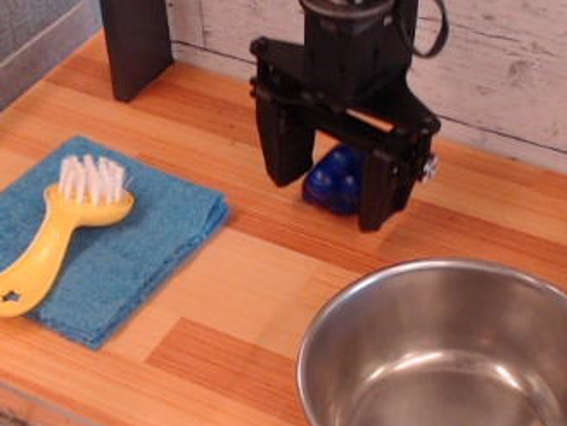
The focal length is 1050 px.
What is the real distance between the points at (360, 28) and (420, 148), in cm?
5.8
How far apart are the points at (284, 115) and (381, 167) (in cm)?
5.9
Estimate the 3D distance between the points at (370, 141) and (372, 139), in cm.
0.1
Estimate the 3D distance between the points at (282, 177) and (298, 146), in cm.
1.7
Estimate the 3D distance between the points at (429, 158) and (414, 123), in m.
0.020
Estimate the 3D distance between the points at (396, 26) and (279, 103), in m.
0.066
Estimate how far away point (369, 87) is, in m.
0.459
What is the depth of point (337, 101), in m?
0.456
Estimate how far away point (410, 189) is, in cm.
48.9
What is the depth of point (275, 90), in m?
0.484
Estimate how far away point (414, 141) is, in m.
0.460
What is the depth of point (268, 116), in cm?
48.9
